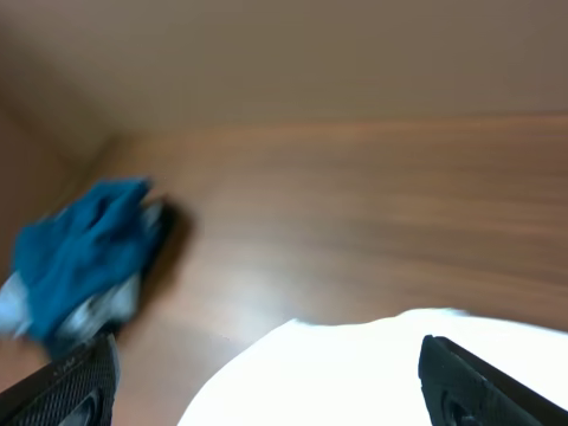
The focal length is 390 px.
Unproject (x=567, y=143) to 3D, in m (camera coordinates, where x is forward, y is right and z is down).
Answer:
(0.455, 0.334, -0.082)

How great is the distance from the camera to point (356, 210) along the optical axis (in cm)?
52.6

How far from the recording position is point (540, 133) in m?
0.477

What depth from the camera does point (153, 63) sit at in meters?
0.658

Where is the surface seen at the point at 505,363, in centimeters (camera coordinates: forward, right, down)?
(35.8, 20.6, 14.0)

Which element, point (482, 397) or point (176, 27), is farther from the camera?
point (176, 27)

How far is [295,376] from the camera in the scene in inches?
16.99

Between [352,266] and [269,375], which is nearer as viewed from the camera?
[269,375]

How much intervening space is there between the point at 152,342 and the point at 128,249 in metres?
0.139

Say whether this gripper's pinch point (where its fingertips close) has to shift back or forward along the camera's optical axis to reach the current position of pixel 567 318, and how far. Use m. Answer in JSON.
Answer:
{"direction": "forward", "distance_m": 0.264}

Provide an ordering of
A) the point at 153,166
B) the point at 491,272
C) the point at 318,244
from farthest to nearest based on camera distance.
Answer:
the point at 153,166
the point at 318,244
the point at 491,272

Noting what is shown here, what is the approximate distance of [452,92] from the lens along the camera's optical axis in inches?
19.91

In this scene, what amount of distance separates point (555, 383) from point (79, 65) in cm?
86.5

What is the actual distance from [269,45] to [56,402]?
0.544 meters

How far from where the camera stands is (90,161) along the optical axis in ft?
3.083

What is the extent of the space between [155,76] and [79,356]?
27.56 inches

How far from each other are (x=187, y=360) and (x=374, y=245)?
285 mm

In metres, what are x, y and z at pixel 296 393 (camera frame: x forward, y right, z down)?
(0.421, 0.013, 0.198)

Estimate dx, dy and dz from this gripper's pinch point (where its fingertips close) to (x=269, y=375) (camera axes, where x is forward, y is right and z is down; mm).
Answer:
(350, -15, 154)

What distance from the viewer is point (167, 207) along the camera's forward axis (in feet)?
2.264

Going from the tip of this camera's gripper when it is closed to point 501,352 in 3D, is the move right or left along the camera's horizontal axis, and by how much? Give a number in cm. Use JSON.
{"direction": "right", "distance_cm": 20.7}

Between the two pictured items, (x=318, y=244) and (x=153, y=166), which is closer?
(x=318, y=244)

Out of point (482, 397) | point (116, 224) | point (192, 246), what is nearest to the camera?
point (482, 397)

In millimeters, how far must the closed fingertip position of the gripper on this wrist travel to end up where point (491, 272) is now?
386

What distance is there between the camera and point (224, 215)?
24.72 inches

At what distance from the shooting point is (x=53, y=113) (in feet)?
2.958

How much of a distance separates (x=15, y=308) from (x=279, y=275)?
17.90 inches
